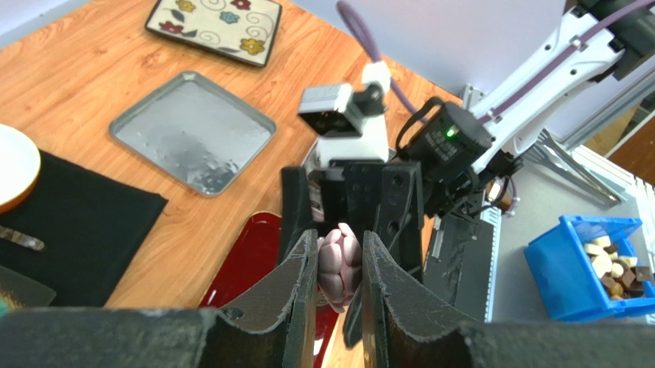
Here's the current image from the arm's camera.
Which object has the greater depth, the point at (182, 225) or the point at (242, 54)? Answer: the point at (242, 54)
What's the camera's distance to the point at (517, 147)? Answer: 0.576 m
Between the point at (618, 91) and the point at (460, 228), what's closest to the camera? Answer: the point at (460, 228)
Find the depth of the point at (349, 71). Answer: 0.810 m
How far away does the point at (176, 118) sit from the point where this was shot? Answer: 0.603 m
Length of the straight line joining the point at (242, 54) and the point at (349, 71)? Answer: 0.222 m
